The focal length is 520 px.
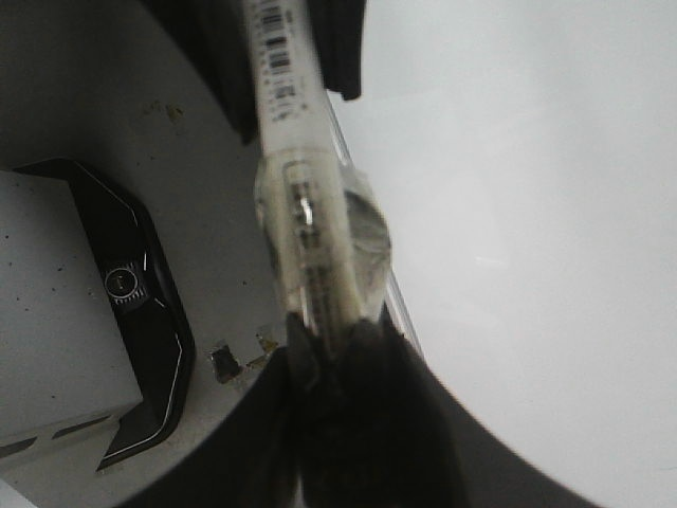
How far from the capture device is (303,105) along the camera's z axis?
0.104 m

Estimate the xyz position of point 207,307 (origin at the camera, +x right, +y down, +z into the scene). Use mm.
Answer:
(-258, 133, 1055)

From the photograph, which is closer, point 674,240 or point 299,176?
point 299,176

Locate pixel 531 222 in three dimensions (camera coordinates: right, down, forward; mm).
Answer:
(126, -12, 337)

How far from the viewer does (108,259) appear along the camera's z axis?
2.872 ft

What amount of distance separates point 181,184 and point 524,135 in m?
0.873

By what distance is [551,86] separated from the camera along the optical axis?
1.030ft

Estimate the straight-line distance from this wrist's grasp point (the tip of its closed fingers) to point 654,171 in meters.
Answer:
0.250

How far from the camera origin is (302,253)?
0.103 meters

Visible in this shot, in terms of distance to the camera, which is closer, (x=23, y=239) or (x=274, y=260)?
(x=274, y=260)

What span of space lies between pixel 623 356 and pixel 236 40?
0.304m

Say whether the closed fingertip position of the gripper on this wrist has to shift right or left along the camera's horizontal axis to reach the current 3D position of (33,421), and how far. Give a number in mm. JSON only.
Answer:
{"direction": "left", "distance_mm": 328}

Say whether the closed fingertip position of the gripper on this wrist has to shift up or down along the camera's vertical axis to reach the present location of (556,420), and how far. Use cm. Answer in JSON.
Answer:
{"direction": "down", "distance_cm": 8.7}

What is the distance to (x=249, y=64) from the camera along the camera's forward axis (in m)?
0.107

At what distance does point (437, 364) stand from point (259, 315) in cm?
70.4

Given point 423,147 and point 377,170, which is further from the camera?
point 377,170

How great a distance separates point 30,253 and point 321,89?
683 mm

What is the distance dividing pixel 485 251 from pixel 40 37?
1.068 m

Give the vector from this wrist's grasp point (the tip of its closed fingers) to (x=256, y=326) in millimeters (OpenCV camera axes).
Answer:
(-165, 141, 951)

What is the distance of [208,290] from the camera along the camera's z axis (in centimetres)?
106.1

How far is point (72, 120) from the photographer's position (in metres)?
1.052

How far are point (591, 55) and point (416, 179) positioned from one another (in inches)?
5.55

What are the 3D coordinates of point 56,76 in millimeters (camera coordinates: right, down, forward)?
(-560, -331, 1056)

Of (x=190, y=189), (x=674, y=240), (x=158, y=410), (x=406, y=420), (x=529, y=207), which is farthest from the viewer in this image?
(x=190, y=189)

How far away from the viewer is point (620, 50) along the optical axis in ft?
0.938

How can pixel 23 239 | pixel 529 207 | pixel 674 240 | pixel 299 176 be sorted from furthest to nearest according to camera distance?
pixel 23 239
pixel 529 207
pixel 674 240
pixel 299 176

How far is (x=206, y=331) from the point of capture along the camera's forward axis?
1.048m
